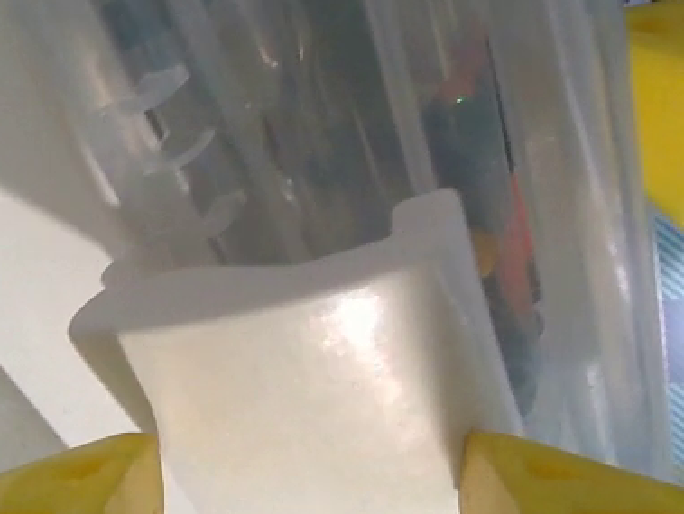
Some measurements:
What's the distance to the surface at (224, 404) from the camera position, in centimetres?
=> approximately 8.9cm
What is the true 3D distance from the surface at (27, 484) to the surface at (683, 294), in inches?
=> approximately 28.1in
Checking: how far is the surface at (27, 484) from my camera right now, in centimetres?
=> approximately 7.5cm
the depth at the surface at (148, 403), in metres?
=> approximately 0.091m
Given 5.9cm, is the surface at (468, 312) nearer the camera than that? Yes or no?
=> no
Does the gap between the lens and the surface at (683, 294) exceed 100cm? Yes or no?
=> no
